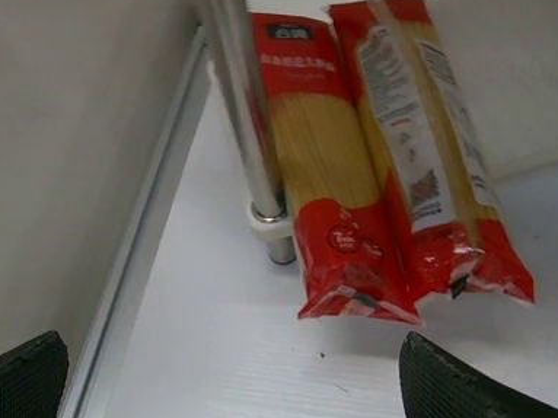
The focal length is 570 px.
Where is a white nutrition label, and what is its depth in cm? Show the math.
Pixel: (392, 92)
Endpoints: (383, 134), (428, 119)
Size in the image = √((428 - 383)² + (134 - 119)²) = 47 px
True size ≈ 3.1 cm
Depth = focal length · true size / size in the image = 570 · 3.1 / 47 = 37.6 cm
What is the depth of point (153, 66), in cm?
60.9
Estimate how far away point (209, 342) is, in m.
0.456
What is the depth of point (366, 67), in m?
0.438
